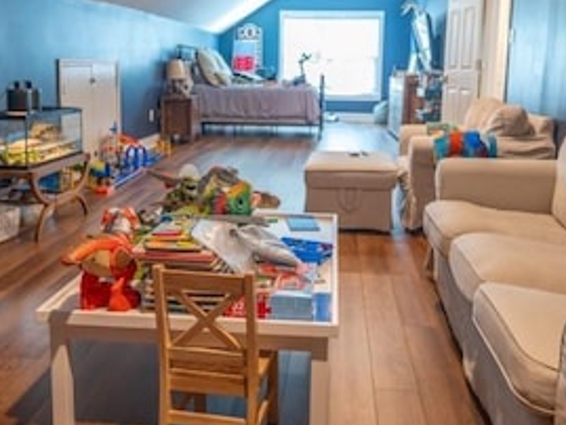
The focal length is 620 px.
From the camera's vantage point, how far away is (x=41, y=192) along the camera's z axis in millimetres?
3779

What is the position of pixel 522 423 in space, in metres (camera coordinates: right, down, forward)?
(0.57, 0.49, 1.53)

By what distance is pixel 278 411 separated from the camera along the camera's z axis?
6.63 ft

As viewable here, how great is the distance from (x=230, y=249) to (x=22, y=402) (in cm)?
88

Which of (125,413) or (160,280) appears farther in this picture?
(125,413)

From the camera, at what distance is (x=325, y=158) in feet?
13.1

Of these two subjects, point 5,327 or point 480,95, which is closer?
point 5,327

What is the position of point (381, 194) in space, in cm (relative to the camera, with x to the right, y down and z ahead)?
(61, -12, 387)

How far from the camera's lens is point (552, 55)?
3.75 m

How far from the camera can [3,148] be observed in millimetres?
3718

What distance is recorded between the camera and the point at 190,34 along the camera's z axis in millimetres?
9122

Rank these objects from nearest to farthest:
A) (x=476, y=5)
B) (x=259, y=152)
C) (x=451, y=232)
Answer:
(x=451, y=232) < (x=476, y=5) < (x=259, y=152)

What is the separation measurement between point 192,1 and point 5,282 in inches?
208

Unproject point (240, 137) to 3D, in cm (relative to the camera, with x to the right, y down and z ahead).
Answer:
(-57, -103, 834)

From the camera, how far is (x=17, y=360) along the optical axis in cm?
234

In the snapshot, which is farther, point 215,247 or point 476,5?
point 476,5

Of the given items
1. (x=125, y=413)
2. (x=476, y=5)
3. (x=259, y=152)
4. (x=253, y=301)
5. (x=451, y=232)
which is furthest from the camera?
(x=259, y=152)

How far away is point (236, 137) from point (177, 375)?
6.81m

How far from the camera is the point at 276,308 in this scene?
1.76 m

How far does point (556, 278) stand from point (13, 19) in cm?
384

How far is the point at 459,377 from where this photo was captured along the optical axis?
2.25m

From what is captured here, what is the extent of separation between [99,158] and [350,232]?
2.62 metres

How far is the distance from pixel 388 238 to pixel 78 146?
90.0 inches
